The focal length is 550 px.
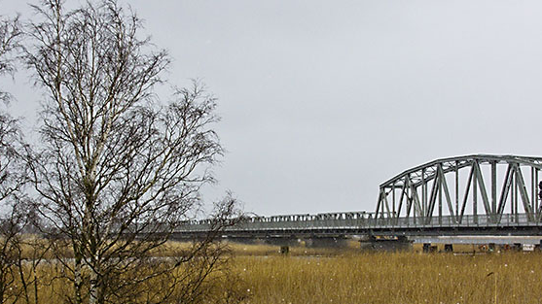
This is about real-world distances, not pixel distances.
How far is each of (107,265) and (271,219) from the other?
230ft

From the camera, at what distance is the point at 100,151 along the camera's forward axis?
350 inches

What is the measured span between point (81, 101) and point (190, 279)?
3.94m

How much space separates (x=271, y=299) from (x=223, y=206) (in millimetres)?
2163

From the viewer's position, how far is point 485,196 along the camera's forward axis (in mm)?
60261

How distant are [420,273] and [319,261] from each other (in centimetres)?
590

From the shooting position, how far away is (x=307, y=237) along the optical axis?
6739 centimetres

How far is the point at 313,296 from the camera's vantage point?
11306mm

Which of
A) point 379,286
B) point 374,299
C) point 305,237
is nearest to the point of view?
point 374,299

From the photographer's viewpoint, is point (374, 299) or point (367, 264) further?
point (367, 264)

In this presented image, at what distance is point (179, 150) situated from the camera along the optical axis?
927cm

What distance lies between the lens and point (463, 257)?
2222 cm

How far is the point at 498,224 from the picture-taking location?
47.3 meters

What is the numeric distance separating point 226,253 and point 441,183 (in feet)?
201

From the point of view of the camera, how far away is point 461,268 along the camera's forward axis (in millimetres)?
16479

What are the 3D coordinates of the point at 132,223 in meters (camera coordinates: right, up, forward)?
(-2.20, -1.14, 8.56)

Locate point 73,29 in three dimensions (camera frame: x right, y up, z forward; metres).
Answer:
(-3.56, 2.20, 9.77)

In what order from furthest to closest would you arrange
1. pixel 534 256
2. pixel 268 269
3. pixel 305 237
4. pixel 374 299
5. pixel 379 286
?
pixel 305 237 → pixel 534 256 → pixel 268 269 → pixel 379 286 → pixel 374 299

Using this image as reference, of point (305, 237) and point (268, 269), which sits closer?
point (268, 269)

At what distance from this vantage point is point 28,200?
8.39 m

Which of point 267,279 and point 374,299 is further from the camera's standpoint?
point 267,279

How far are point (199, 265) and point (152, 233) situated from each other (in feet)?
3.97

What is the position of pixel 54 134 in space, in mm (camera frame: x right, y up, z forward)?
(-3543, 288, 8829)
